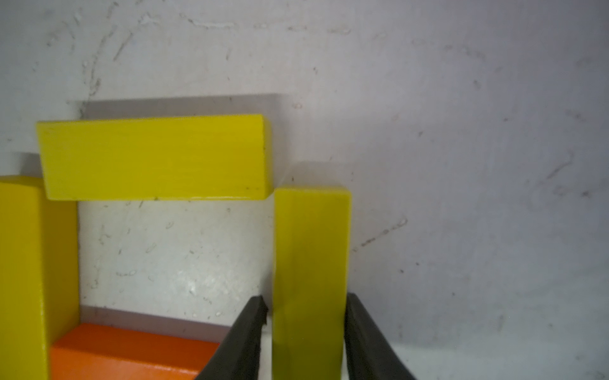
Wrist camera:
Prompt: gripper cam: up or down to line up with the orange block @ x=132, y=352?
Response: Down, in its own frame.

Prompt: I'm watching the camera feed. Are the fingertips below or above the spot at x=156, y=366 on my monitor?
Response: The fingertips appear above the spot at x=156, y=366 in the image.

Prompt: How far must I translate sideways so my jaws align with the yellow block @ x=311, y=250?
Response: Maybe 0.3 cm right.

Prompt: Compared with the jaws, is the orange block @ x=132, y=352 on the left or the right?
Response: Left, I think.

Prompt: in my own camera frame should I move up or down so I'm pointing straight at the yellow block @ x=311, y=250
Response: Go up.

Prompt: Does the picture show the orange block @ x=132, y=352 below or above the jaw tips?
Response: The orange block @ x=132, y=352 appears below the jaw tips in the picture.

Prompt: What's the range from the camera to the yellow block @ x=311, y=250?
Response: That's 7.8 cm.

